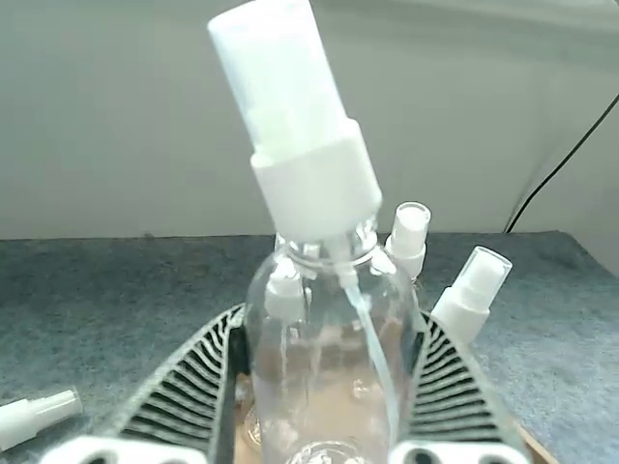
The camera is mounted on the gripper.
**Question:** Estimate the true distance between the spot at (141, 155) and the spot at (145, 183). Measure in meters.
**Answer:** 0.028

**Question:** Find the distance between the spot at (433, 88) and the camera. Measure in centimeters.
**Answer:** 42.2

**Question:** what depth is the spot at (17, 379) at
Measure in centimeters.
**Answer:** 27.9

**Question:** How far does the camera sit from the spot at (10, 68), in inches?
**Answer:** 13.3

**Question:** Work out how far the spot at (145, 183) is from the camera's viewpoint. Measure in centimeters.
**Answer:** 41.0

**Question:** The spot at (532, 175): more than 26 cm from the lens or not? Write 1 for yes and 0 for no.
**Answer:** 1

